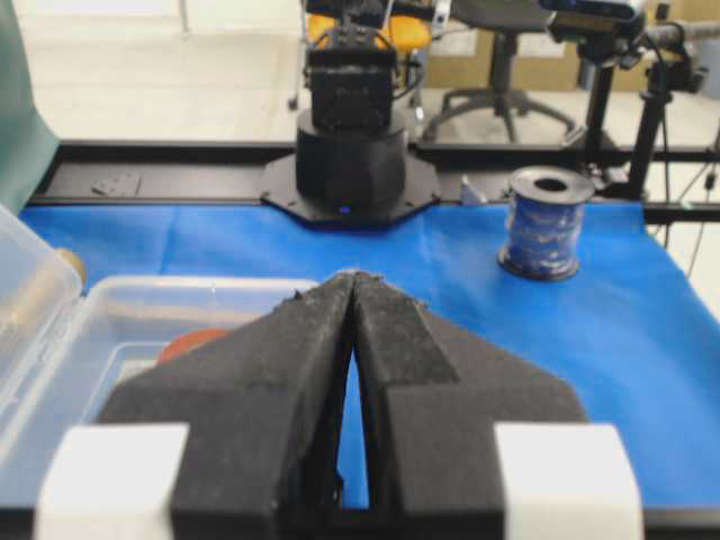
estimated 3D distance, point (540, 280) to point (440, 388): 52 centimeters
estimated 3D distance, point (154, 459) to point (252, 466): 1 centimeter
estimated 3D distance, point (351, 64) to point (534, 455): 57 centimeters
